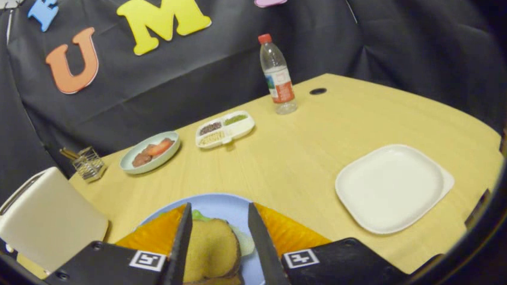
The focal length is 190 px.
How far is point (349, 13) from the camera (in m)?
0.660
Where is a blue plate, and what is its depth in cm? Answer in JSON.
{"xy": [223, 205], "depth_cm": 24.3}
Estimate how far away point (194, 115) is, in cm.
84.1
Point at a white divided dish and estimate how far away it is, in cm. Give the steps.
Pixel: (231, 130)
Edge pixels: (195, 141), (252, 118)
Apparent span = √((252 − 195)² + (141 − 118)²) = 61 px
Physical span ≈ 17.2 cm
Distance = focal length × physical span / apparent span = 190 × 17.2 / 61 = 53.6 cm
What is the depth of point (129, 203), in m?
0.346
